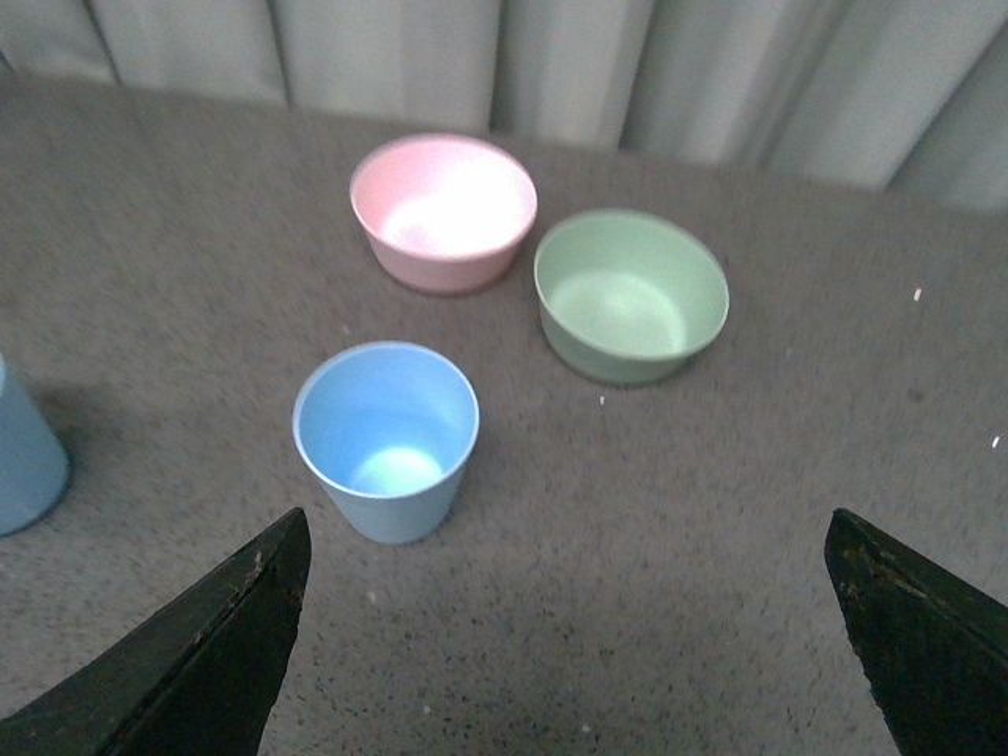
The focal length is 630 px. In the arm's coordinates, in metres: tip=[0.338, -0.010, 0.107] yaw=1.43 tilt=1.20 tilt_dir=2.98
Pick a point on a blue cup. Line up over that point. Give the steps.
Blue cup: pixel (386, 416)
Going straight down, the gripper lands at: (486, 746)
Offset right in the picture ≈ -0.057 m
Offset up in the picture ≈ 0.140 m
Picture right, in the arm's axes = (cos(yaw), sin(yaw)) = (cos(1.43), sin(1.43)) = (0.140, 0.990)
Picture up, in the arm's axes = (-sin(yaw), cos(yaw)) = (-0.990, 0.140)
Move = offset right · picture right + offset up · picture up = -0.057 · (0.140, 0.990) + 0.140 · (-0.990, 0.140) = (-0.147, -0.037) m
New position = tip + move = (0.338, -0.010) + (-0.147, -0.037) = (0.191, -0.047) m
Length of the move = √((-0.147)² + (-0.037)²) = 0.152 m
Lined up before moving (within 0.02 m)? 0.152 ≥ 0.02, so no
